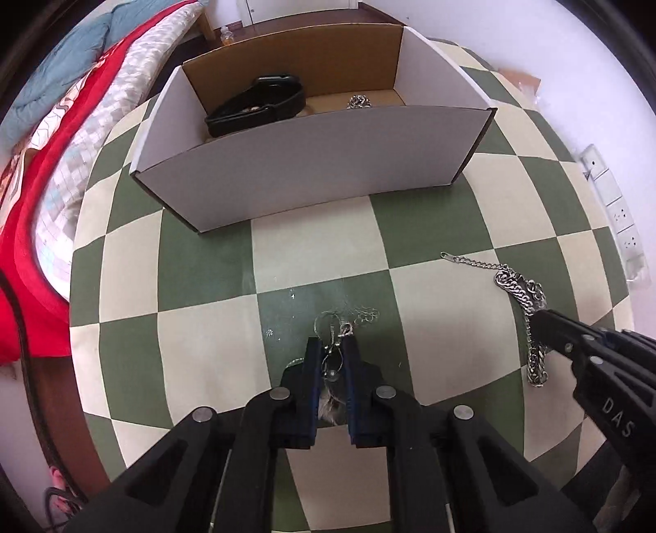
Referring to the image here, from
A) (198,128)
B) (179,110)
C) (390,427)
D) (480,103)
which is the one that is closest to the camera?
(390,427)

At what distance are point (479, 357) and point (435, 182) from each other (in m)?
0.110

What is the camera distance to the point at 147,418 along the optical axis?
0.384 ft

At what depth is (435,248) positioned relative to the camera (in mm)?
137

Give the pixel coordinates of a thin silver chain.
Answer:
[346,330]

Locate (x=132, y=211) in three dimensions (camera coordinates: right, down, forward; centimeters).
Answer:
(-16.6, -5.6, 15.7)

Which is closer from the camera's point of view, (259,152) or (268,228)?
(259,152)

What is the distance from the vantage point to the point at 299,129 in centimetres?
8.7

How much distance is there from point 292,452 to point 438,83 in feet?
0.772

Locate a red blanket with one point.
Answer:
(28,247)

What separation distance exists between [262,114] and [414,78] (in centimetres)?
11.5

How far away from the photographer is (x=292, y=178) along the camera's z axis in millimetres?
118

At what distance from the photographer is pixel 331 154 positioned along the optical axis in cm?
10.6

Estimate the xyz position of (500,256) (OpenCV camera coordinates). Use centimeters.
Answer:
(10.9, -1.4, 13.4)

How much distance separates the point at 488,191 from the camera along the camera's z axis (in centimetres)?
14.6

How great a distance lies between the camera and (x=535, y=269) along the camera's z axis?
0.131m

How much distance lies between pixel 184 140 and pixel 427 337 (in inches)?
7.49

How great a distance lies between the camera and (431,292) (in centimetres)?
13.1

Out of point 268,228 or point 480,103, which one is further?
point 268,228

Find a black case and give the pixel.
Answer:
(258, 104)

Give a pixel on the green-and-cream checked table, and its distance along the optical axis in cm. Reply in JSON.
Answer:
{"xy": [204, 287], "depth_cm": 13.8}

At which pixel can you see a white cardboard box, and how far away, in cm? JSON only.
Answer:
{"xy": [311, 163], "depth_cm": 11.0}
